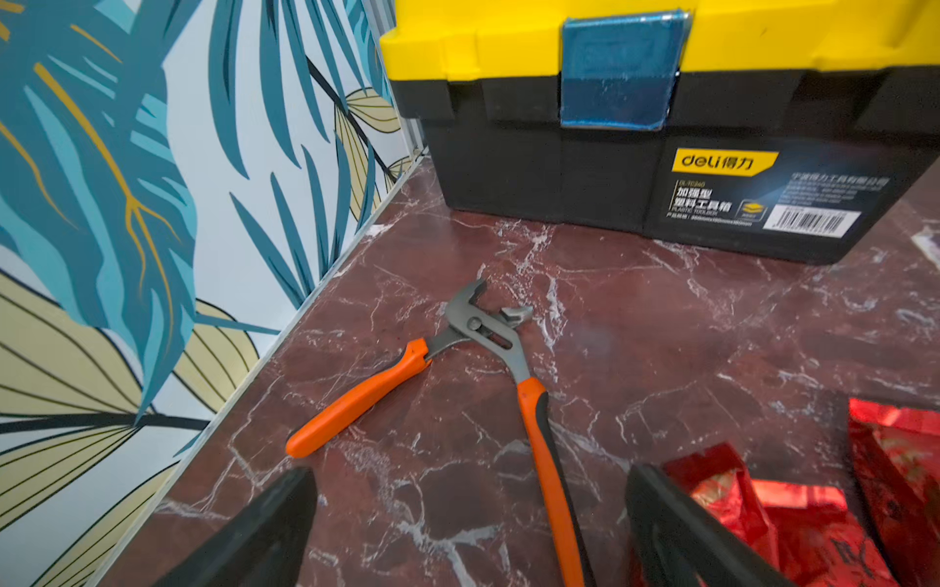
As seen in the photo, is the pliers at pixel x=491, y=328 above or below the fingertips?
above
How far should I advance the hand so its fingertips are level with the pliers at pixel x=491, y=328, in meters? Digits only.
0.144
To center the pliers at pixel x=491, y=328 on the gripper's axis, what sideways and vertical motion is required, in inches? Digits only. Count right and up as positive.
(0.6, -1.7)
